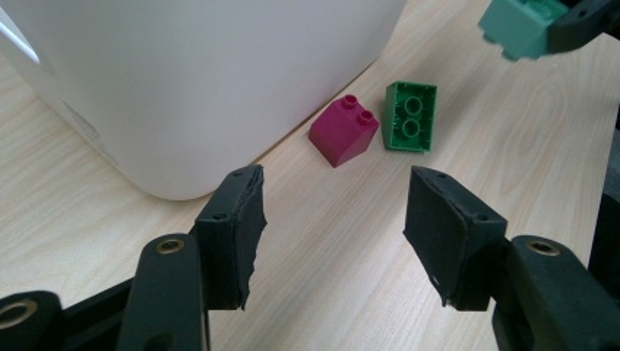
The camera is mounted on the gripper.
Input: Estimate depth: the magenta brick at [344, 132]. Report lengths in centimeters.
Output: 20.8 centimeters.
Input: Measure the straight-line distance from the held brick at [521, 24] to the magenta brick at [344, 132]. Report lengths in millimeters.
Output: 107 millimeters.
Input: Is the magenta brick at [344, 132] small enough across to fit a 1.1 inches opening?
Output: No.
